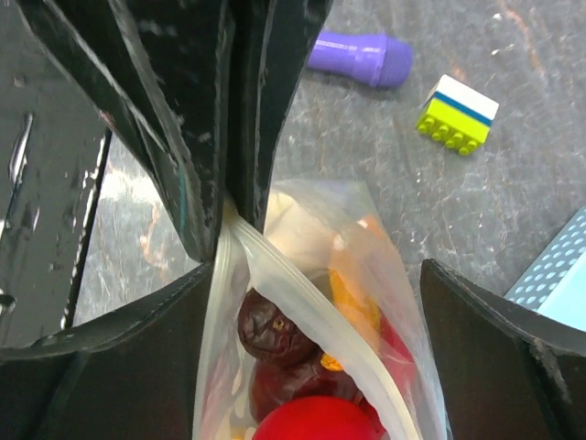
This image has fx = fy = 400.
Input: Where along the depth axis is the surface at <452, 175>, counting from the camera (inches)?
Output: 15 in.
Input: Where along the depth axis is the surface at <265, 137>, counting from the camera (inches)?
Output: 4 in.
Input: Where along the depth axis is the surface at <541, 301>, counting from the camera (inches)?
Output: 12 in.
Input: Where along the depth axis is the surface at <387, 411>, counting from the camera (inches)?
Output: 6 in.
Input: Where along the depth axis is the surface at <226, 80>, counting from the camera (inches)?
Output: 3 in.
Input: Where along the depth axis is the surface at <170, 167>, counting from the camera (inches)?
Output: 4 in.
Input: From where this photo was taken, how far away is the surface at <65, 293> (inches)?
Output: 13 in.
